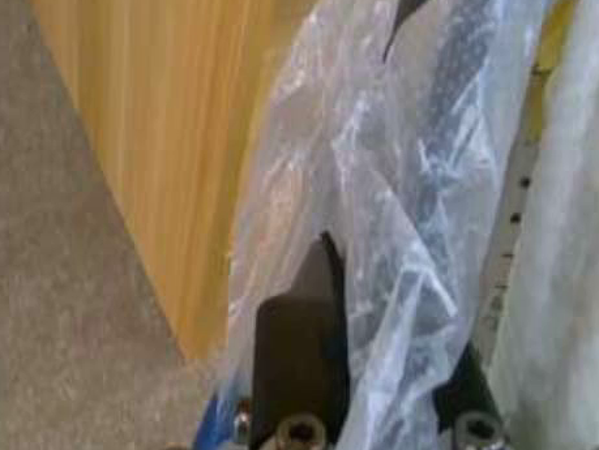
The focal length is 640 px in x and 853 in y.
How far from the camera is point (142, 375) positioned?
487 mm

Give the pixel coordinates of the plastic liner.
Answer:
[376, 245]

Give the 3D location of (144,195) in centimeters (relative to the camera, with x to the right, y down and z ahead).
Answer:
(-12.3, -1.7, 50.6)

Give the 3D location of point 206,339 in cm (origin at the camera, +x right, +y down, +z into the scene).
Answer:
(-7.1, 6.6, 48.2)

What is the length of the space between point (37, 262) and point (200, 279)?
0.149 metres

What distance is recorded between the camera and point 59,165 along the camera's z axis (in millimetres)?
556

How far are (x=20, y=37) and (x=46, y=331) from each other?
25.3 centimetres

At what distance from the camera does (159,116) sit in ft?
1.498

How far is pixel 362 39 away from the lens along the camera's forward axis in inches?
5.82

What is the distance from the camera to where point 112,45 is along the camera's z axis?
505 mm

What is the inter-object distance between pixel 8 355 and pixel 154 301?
4.64 inches

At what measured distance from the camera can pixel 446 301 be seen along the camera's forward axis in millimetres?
107

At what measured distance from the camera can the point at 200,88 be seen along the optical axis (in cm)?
40.3

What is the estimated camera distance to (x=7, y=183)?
20.92 inches

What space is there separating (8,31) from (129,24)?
220 mm
